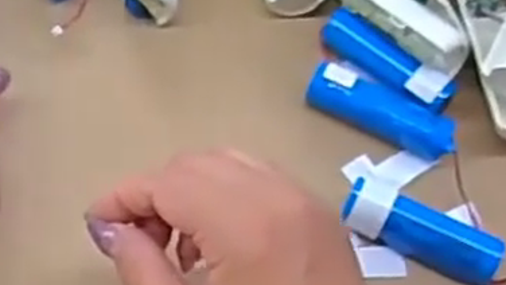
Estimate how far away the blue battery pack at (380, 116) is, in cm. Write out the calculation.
Opposite edges: (310, 77), (455, 147)
True size ~ 8.0 cm
Size in pixels = sqrt((455 - 310)**2 + (147 - 77)**2) = 161 px
Focal length ~ 920 px
Depth = focal length * true size / size in pixels = 920 * 8.0 / 161 = 45.7 cm
